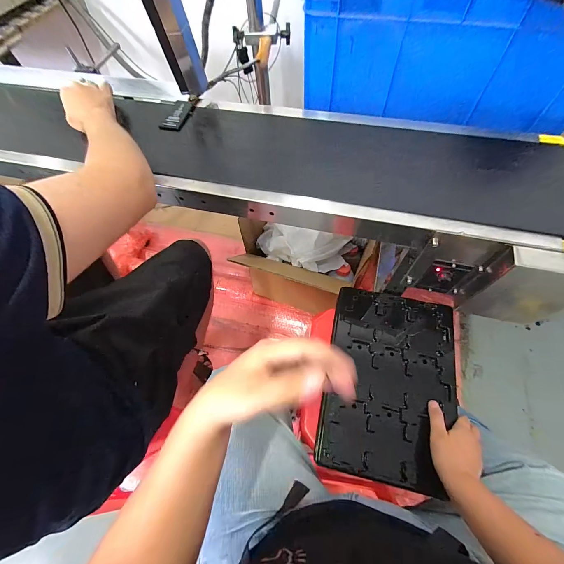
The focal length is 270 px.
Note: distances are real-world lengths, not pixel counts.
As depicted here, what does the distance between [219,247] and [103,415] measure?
3.256ft

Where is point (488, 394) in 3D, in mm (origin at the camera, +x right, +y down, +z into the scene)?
(723, 392, 961)

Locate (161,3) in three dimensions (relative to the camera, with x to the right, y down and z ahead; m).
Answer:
(-0.180, -0.415, 0.409)

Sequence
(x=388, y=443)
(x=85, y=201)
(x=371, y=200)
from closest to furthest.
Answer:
(x=85, y=201) < (x=388, y=443) < (x=371, y=200)

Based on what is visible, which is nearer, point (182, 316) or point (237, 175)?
point (182, 316)

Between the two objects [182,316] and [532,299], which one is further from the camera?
[532,299]

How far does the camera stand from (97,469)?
0.398m

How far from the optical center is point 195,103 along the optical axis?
56.0 cm

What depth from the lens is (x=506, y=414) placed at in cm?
92.7

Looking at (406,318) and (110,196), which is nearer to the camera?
(110,196)

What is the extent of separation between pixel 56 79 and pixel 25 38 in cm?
34.4

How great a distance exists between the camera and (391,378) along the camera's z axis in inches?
20.47

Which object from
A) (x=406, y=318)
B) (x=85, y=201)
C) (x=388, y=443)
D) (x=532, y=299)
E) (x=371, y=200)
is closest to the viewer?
(x=85, y=201)

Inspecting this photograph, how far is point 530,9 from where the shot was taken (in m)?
0.433

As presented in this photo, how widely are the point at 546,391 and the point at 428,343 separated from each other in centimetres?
98.0

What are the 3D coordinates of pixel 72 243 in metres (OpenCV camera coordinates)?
(-0.207, -0.038, 0.271)

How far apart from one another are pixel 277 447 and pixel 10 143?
3.150ft

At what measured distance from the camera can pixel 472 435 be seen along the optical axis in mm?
450

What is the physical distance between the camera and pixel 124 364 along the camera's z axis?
1.547 ft

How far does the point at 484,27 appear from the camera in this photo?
1.547ft

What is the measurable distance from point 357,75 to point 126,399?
0.775 m

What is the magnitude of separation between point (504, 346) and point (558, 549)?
930 mm

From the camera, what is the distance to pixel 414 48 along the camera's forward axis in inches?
20.70
